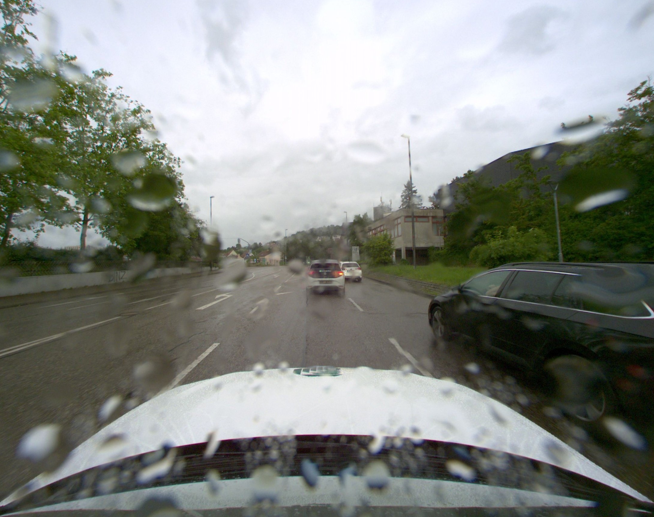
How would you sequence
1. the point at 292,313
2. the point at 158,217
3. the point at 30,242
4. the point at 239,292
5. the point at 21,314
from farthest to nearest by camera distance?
the point at 158,217
the point at 30,242
the point at 239,292
the point at 21,314
the point at 292,313

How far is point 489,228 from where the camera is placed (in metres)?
22.5

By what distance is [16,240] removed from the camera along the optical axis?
21.6m

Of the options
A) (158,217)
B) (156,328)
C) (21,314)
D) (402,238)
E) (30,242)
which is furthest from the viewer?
(402,238)

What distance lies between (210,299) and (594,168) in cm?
2418

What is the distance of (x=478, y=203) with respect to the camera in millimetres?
23646

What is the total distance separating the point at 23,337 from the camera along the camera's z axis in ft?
19.2

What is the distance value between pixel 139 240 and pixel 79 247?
6097mm

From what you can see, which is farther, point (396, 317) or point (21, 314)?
point (21, 314)

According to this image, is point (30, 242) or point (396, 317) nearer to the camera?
point (396, 317)

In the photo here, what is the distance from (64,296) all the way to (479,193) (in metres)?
28.5

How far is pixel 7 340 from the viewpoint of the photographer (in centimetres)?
573

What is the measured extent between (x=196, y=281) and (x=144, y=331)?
1842 centimetres

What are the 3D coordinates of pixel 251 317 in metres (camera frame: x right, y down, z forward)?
(-2.02, 1.56, 7.71)

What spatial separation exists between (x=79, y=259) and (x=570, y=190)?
38775 millimetres

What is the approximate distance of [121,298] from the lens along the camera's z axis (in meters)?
12.7

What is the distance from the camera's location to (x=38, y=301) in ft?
39.6

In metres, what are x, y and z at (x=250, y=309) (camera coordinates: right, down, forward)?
(-2.39, 1.57, 8.99)

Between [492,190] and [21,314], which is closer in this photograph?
[21,314]

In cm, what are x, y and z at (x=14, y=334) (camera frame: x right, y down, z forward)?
(-710, 170, 628)

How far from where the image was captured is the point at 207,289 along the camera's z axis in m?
15.7

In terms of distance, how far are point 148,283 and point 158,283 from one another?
105cm

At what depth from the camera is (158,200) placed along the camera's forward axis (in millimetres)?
25456
